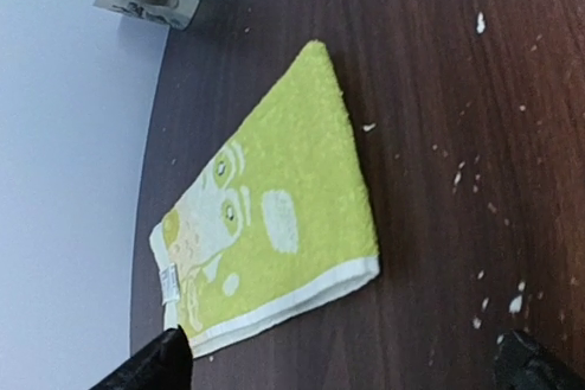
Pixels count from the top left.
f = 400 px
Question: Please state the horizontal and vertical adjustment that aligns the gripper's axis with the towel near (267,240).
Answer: left: 41 millimeters, down: 41 millimeters

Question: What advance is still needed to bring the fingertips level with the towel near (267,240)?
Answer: 104 millimeters

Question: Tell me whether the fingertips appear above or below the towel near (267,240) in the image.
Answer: below

